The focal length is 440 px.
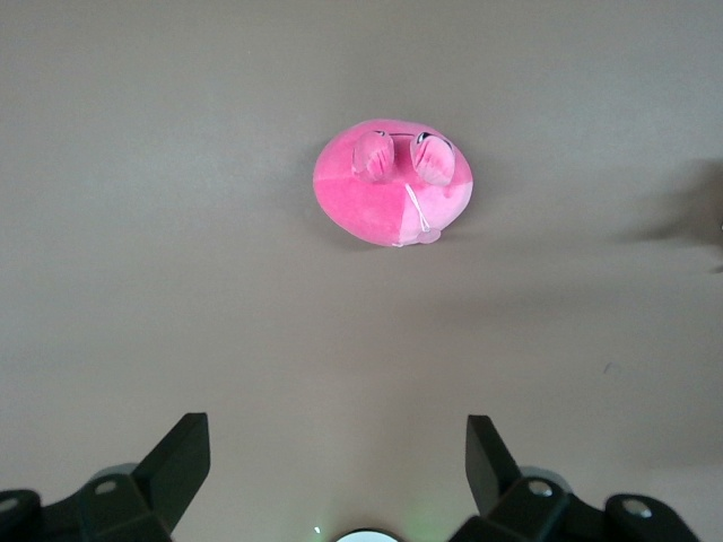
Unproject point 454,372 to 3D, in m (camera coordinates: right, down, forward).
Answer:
(0.134, 0.144, 0.654)

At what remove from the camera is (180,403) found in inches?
26.40

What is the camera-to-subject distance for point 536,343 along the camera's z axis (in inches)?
25.36

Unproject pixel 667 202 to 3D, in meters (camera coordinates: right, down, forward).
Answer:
(0.420, -0.102, 0.604)

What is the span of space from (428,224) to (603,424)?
441mm

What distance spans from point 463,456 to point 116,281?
0.586 metres

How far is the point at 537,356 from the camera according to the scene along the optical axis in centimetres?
64.8

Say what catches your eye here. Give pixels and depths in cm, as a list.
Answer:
- pink toy (393, 184): 46.0 cm

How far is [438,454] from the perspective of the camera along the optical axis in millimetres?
679

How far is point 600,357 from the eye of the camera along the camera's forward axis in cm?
64.6

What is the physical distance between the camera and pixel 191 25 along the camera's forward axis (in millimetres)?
574

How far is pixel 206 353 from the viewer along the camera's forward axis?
2.151 feet

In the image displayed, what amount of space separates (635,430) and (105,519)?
0.764 metres

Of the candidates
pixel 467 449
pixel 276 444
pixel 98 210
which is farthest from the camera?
pixel 276 444

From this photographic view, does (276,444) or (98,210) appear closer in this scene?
(98,210)

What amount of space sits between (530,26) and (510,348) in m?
0.441

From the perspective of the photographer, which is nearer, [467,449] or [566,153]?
[467,449]

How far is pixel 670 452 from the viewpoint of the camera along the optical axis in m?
0.670
